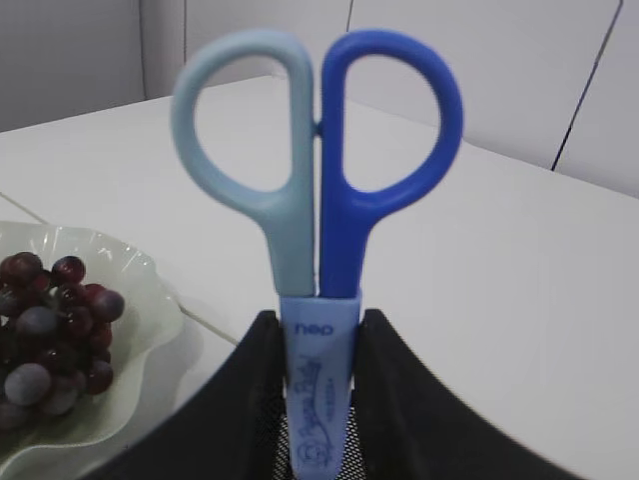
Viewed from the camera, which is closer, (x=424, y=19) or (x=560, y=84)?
(x=560, y=84)

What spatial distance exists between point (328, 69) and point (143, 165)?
0.546 m

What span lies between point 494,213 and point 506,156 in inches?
8.88

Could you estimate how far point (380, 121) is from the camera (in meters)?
0.845

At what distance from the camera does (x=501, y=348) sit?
1.288 feet

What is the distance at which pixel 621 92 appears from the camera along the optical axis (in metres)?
0.681

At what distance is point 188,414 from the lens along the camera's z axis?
75 mm

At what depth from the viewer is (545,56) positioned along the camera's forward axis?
28.24 inches

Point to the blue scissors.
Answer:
(318, 190)

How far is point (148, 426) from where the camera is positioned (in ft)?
0.966

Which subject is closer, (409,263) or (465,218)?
(409,263)

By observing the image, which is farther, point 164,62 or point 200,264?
point 164,62

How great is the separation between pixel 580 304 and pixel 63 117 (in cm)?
104.2

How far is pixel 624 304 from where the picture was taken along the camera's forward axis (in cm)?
46.7

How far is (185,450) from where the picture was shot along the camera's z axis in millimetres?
65

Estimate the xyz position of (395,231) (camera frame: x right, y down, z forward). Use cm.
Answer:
(8.0, 1.2, 53.1)

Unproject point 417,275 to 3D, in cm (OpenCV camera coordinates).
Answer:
(9.1, 5.2, 46.4)

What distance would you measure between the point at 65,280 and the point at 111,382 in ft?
0.223
